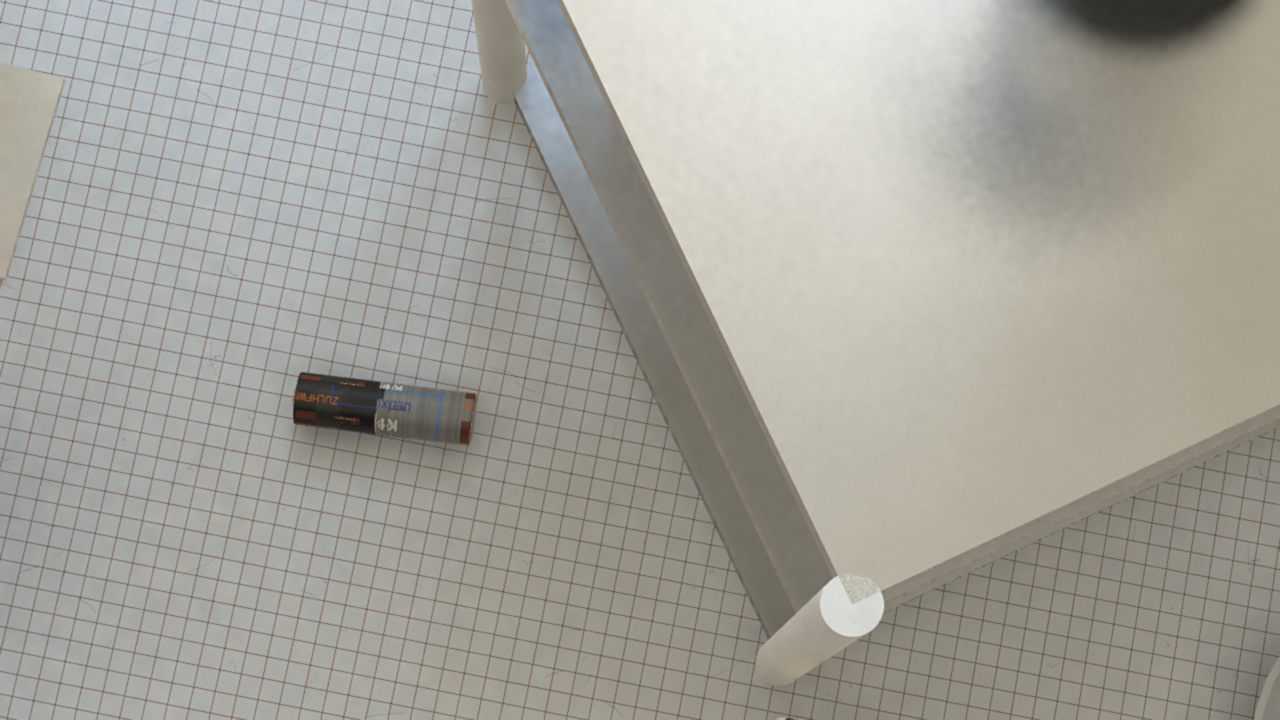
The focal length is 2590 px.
Q: Estimate the distance that separates the battery at <384, 408> and point <8, 155>. Answer in meters. Just the number.
A: 0.19
Q: How much distance separates the camera from the battery at <384, 408> (meters)? Just the number.
A: 1.01
Q: Determine the distance from point <766, 584> to point <274, 395>. Answer in meters. Just the number.
A: 0.21
Q: Pick the nearer of point <838, 135> and point <1077, 569>.
A: point <838, 135>
Q: Depth of point <766, 584> from the viewer (meters)? Just the number.
A: 1.01
Q: Measure how far point <838, 135> and point <538, 461> are from each other. Answer in meters. Just the number.
A: 0.30
Q: is point <538, 461> closer than 2.3 m to the camera
Return a boolean.
A: true
Q: Please report the distance between the lens and point <274, 395>. Answer in meters. Just the number.
A: 1.03
